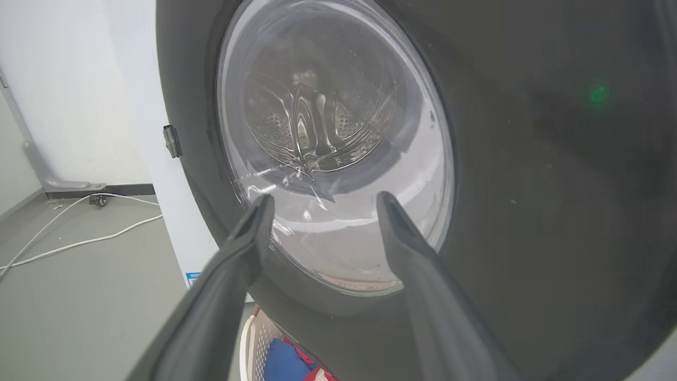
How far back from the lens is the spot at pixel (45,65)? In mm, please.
Around 769 mm.
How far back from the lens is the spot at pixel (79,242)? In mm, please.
Around 812 mm.
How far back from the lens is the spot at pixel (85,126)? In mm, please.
Around 888 mm.
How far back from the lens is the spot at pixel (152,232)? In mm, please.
Around 869 mm.
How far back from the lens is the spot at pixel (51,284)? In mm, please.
Around 665 mm.
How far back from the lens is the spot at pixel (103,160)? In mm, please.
Around 963 mm.
